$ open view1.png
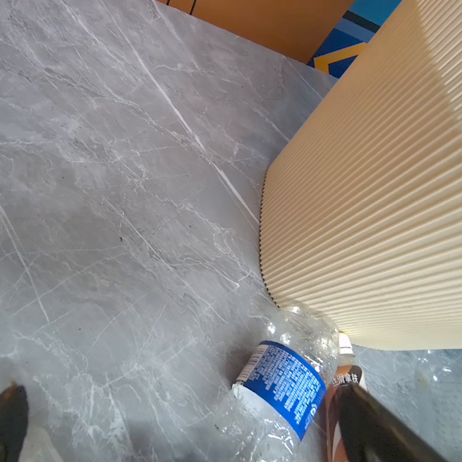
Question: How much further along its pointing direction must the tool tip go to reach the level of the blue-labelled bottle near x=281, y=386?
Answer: 0.092 m from the fingertips.

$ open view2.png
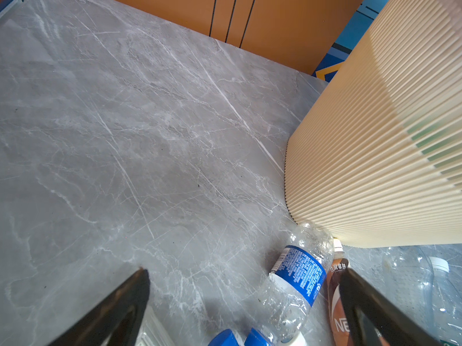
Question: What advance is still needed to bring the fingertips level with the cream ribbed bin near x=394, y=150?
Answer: Looks like 0.085 m.

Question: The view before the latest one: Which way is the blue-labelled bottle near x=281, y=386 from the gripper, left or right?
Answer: Hmm, right.

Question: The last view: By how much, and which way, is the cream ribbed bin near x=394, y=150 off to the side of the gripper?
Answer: About 0.123 m to the right.

